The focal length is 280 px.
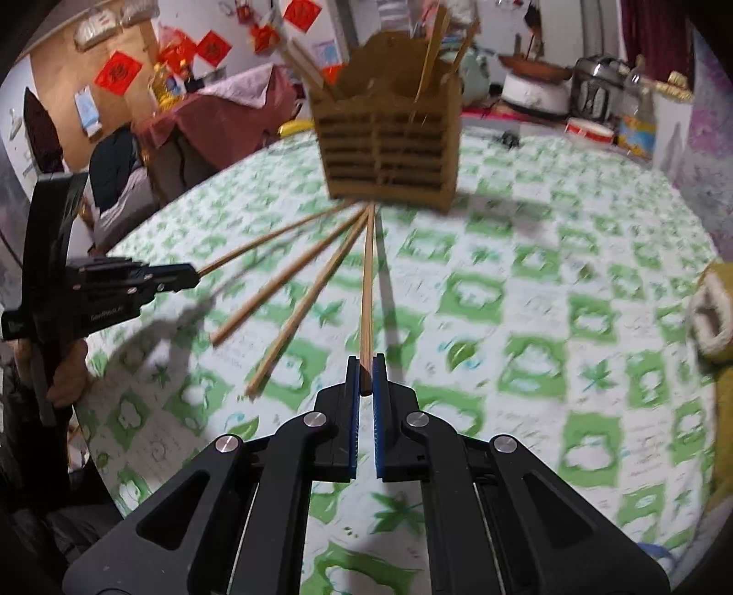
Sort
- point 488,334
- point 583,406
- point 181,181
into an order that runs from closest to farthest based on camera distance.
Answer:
point 583,406 → point 488,334 → point 181,181

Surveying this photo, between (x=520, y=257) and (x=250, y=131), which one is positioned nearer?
(x=520, y=257)

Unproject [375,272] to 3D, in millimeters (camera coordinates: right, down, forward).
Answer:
(7, -16, 218)

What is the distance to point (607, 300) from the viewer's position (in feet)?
0.518

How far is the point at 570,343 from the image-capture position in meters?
0.143

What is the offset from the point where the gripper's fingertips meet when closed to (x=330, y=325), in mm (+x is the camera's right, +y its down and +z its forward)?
(-26, -15, 56)

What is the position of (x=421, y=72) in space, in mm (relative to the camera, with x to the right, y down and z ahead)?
(56, -227, 219)

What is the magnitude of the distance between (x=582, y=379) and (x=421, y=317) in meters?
0.113

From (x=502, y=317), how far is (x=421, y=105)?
7.32 inches

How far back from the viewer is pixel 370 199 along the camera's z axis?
0.306m

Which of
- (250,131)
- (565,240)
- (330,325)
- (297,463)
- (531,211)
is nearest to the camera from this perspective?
(297,463)

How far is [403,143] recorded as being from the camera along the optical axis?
0.775 ft

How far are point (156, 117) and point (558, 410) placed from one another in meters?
2.022

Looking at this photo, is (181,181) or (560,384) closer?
(560,384)

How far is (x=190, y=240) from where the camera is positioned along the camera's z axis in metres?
0.306

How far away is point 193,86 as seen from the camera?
1.059 metres

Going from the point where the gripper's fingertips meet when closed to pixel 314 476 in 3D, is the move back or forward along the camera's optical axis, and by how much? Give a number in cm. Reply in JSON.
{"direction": "back", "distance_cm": 6.6}

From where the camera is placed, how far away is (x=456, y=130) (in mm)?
234

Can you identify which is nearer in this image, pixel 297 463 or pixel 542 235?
pixel 297 463

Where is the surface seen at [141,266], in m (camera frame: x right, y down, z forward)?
(-0.196, -0.023, 0.187)

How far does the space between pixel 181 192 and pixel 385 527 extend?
2456 mm

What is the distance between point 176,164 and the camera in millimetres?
1659

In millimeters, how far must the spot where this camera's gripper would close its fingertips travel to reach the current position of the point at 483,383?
65

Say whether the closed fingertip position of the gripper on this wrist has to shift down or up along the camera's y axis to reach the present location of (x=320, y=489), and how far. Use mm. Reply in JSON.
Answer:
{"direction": "down", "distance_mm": 58}

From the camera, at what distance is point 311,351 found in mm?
173

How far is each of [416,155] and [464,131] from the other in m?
0.349

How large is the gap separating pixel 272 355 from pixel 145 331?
147 mm
